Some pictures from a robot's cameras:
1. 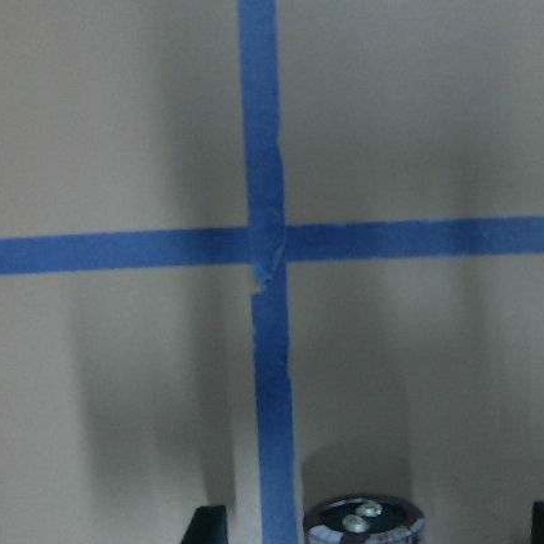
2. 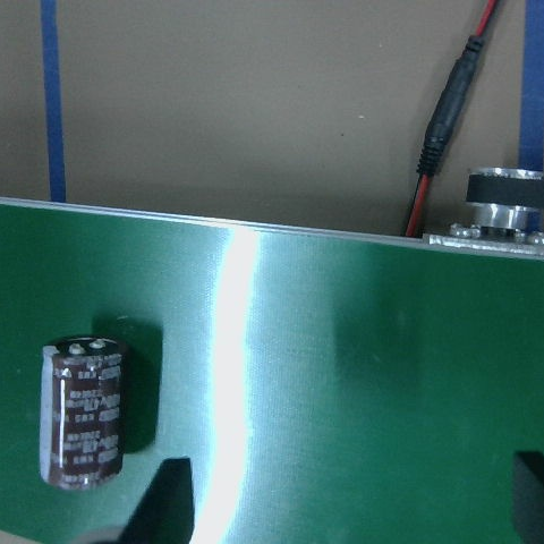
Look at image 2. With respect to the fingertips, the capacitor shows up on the left side of the frame.
